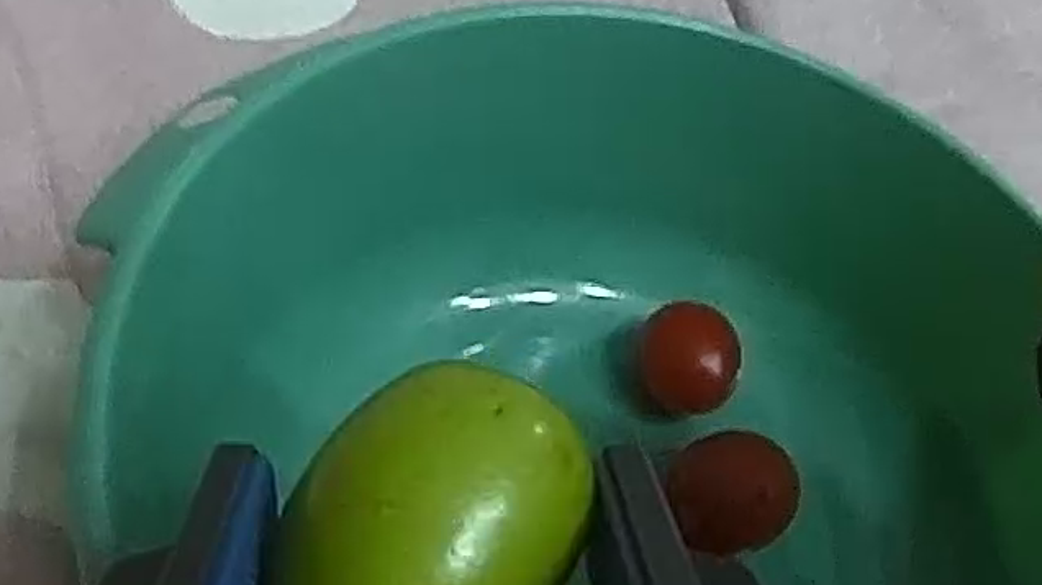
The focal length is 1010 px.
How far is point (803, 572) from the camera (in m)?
0.216
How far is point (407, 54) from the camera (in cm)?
19.5
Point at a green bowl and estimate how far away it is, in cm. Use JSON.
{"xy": [479, 184], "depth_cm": 22.9}
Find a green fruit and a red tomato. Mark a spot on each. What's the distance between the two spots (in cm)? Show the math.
Green fruit: pixel (433, 531), depth: about 10.0 cm
Red tomato: pixel (687, 346), depth: about 23.0 cm
Gap in the image plane: about 5.9 cm
Depth gap = 23.0 - 10.0 = 13.0 cm
Total distance = sqrt(gap in the image plane^2 + depth gap^2) = sqrt(5.9^2 + 13.0^2) = 14.3 cm
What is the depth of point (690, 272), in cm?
25.2
